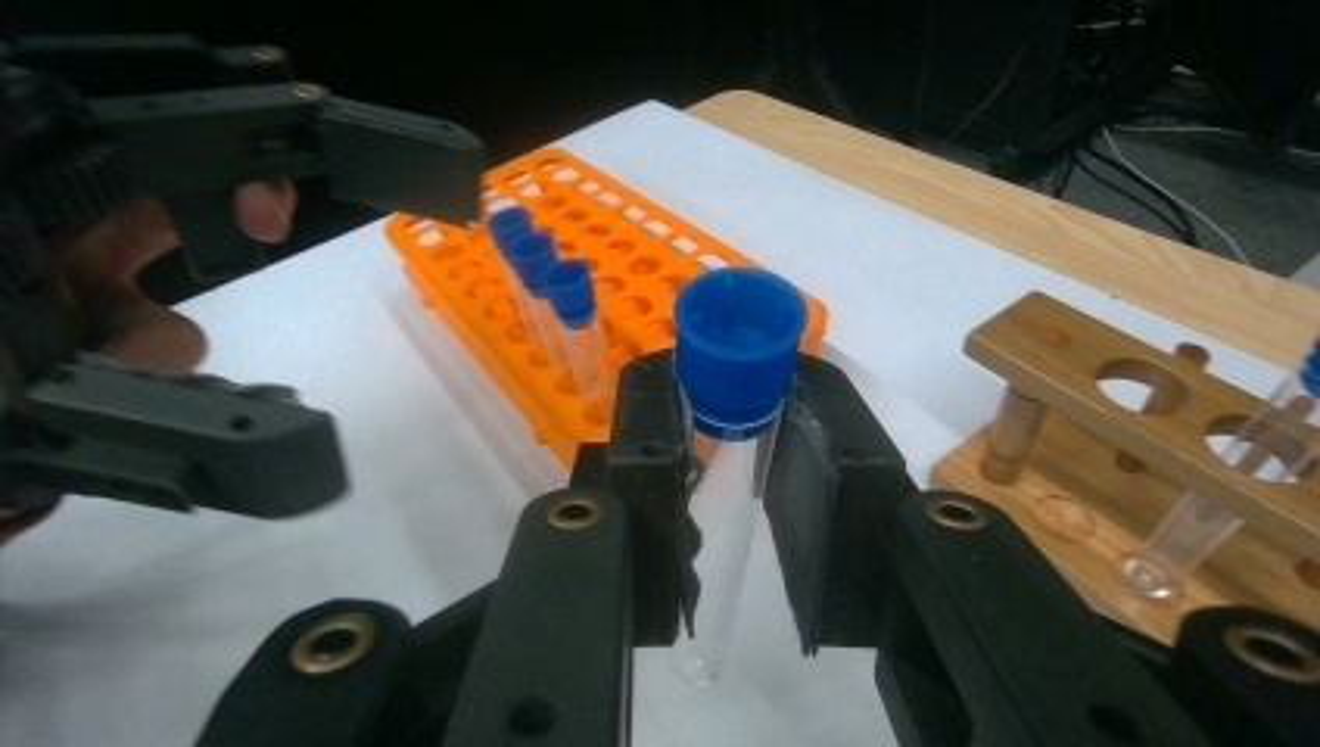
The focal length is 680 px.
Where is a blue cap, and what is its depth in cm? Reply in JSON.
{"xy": [739, 309], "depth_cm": 7.2}
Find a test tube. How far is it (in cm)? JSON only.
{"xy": [1268, 452], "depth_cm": 16.8}
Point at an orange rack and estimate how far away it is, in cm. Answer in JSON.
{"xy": [642, 247], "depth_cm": 34.1}
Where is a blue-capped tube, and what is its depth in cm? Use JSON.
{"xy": [571, 287], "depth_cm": 21.2}
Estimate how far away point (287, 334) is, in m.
0.41
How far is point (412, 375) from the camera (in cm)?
36.9
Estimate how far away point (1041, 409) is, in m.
0.22
